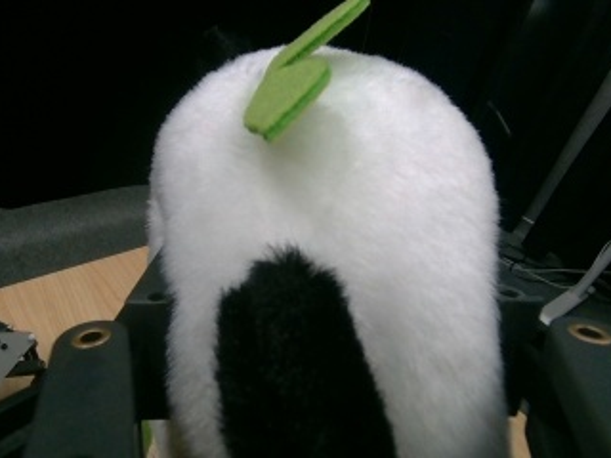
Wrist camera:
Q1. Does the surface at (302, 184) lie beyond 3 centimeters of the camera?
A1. Yes.

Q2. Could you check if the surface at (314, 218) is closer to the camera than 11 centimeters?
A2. Yes.

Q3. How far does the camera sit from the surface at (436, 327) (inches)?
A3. Close to 2.5 inches.

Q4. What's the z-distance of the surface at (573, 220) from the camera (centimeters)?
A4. About 195.0 centimeters from the camera.

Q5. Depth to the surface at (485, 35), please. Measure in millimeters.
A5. Depth: 1483 millimeters.

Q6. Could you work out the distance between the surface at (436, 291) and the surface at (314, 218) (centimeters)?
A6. Around 2.2 centimeters.

